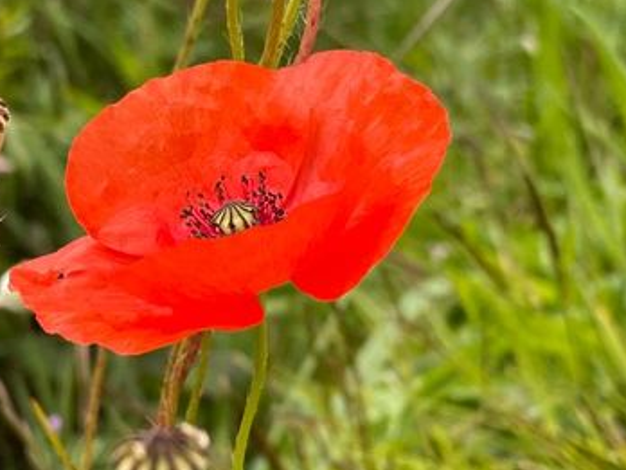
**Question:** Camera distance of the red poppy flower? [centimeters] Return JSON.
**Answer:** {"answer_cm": 42.6}

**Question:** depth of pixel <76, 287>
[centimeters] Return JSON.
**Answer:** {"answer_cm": 39.3}

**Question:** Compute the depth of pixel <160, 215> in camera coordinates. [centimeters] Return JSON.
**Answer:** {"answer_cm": 42.2}

